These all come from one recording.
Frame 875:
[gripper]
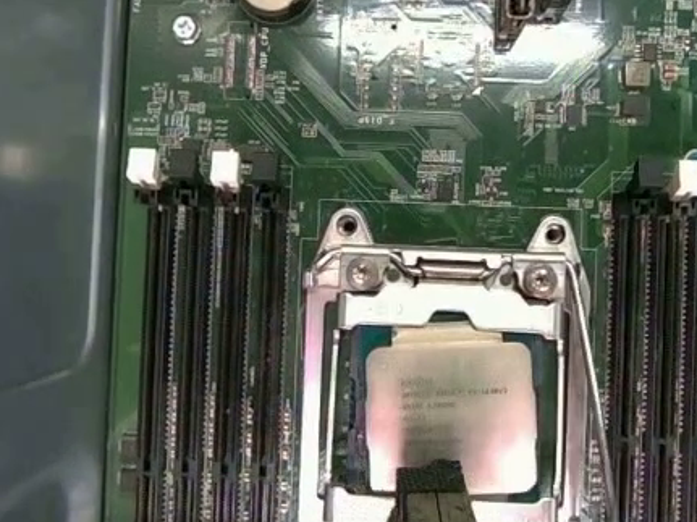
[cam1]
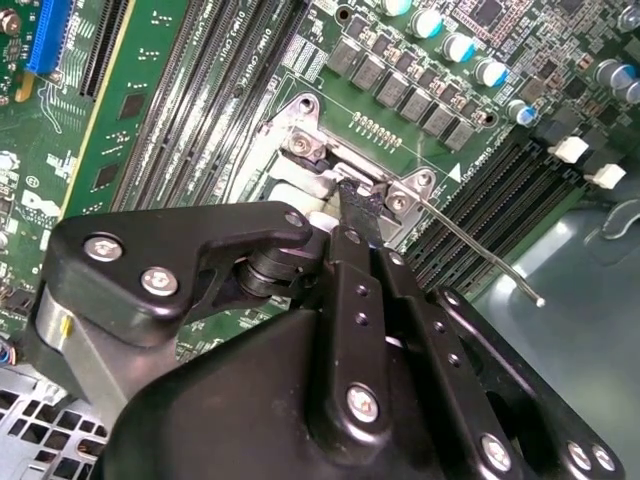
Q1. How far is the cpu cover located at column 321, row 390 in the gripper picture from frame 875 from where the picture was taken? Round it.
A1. roughly 7 in

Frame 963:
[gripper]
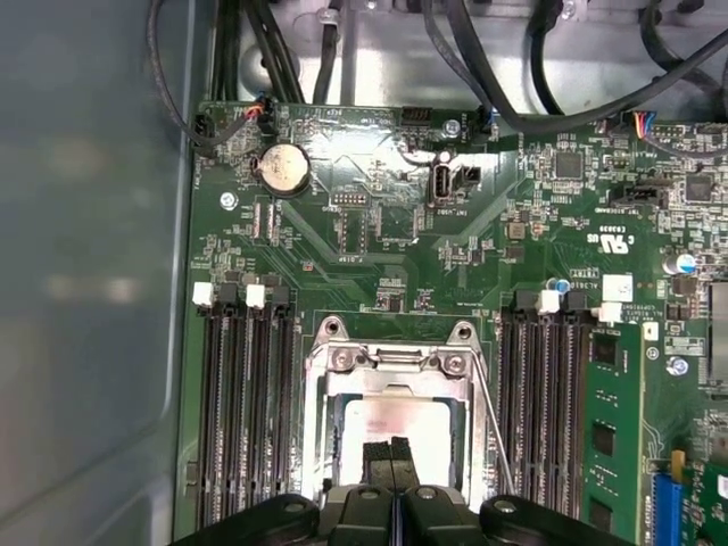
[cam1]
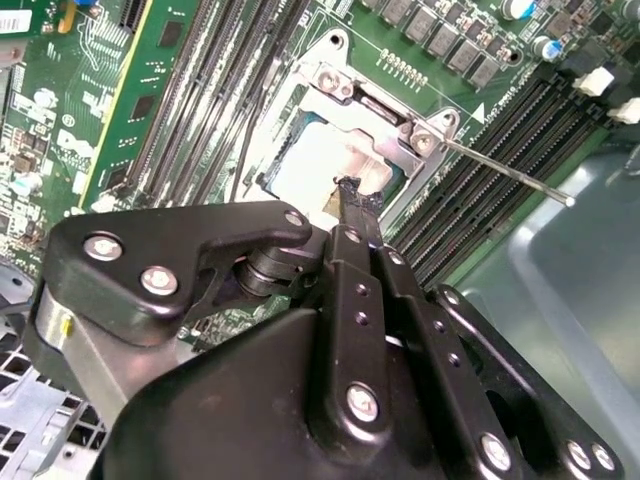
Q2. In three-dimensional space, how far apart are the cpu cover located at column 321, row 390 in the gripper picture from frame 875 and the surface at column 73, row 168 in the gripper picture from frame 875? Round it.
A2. roughly 3 in

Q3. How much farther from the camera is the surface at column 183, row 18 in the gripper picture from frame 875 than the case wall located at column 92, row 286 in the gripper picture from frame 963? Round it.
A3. 2 in

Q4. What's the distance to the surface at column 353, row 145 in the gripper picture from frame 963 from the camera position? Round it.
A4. roughly 8 in

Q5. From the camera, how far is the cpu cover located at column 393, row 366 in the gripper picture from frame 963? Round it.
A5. roughly 7 in

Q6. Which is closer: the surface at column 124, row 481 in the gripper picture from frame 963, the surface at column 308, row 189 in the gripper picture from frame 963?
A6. the surface at column 124, row 481 in the gripper picture from frame 963

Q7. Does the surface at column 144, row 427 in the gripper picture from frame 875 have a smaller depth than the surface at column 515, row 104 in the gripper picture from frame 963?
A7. yes

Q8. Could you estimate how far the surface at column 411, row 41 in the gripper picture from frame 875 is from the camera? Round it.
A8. roughly 7 in

